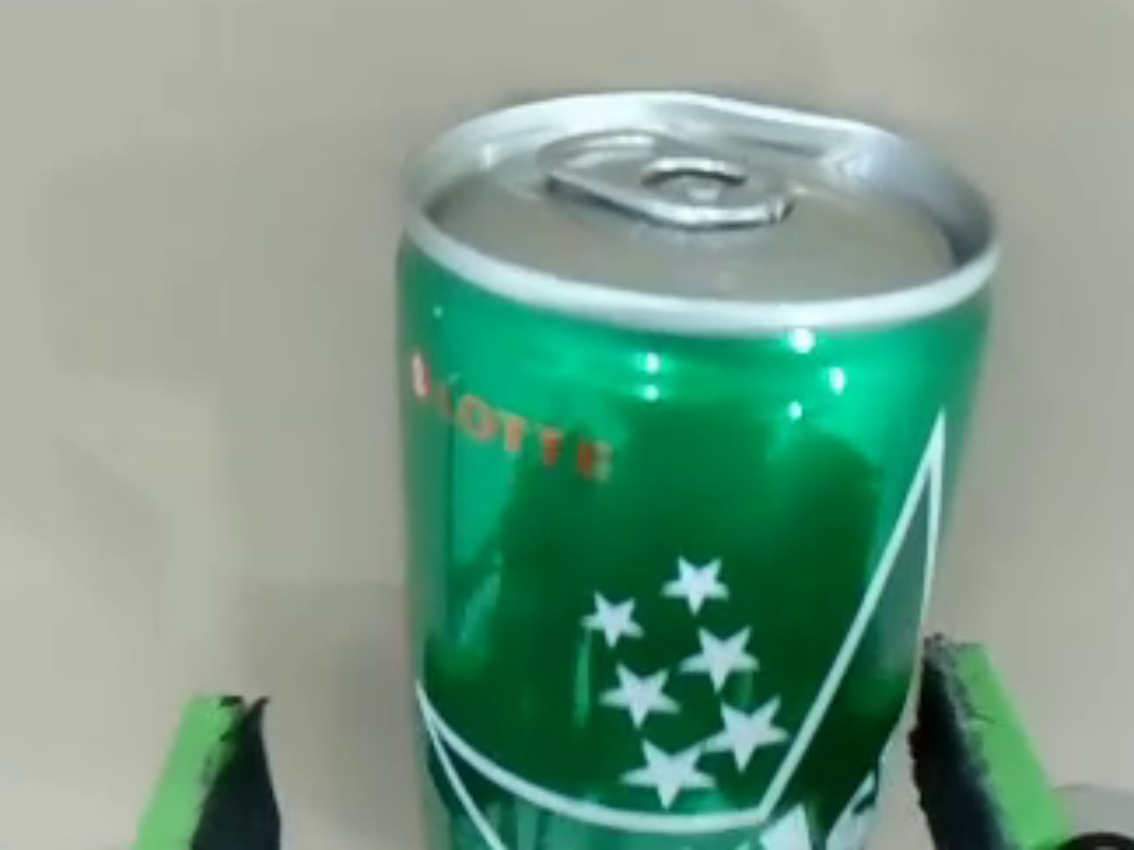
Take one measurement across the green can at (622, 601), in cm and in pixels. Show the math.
Real size ≈ 4.9 cm
Edge pixels: (407, 601), (925, 601)
Size in the image = 925 − 407 = 518 px
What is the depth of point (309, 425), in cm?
15.3
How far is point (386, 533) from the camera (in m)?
0.160
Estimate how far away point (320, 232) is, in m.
0.141
